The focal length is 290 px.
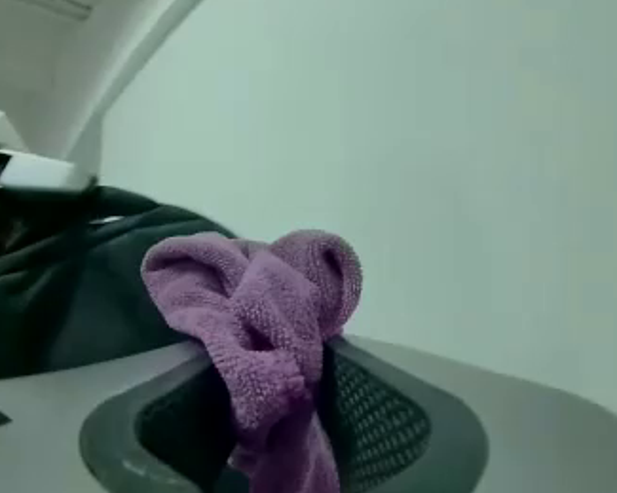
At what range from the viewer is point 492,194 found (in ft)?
1.17

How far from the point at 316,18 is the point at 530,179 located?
0.49 metres

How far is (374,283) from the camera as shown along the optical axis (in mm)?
460

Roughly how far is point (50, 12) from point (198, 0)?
1.96m

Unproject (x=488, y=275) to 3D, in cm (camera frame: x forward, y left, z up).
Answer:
(36.9, -24.7, -4.7)

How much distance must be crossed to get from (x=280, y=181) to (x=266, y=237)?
0.12m

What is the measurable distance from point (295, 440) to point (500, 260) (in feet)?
1.22

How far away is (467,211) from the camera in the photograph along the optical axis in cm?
37.7

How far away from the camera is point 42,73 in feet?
6.29

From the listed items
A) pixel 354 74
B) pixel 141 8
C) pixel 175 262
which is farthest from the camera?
pixel 141 8

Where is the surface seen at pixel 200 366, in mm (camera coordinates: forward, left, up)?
(82, 32, -37)

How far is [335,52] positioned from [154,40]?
2.653 feet

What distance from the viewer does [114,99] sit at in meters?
1.04

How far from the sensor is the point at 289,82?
1.692ft

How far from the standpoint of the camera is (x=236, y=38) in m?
0.59

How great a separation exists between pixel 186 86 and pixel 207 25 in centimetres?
19.8

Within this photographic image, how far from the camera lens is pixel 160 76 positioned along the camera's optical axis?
795 mm

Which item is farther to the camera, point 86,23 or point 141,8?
point 86,23

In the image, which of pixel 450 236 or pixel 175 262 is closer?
pixel 175 262

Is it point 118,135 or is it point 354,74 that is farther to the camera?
point 118,135

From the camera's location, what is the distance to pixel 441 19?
350 mm

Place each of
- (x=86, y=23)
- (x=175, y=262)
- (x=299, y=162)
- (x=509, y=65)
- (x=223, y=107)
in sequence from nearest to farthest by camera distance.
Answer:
(x=175, y=262) < (x=509, y=65) < (x=299, y=162) < (x=223, y=107) < (x=86, y=23)

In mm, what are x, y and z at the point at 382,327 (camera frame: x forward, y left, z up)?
(458, -118, -130)
